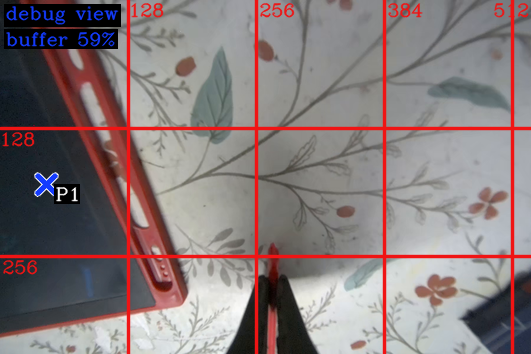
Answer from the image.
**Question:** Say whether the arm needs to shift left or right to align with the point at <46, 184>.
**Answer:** Left.

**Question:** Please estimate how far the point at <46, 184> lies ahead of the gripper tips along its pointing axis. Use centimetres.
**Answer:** 1.4 centimeters.

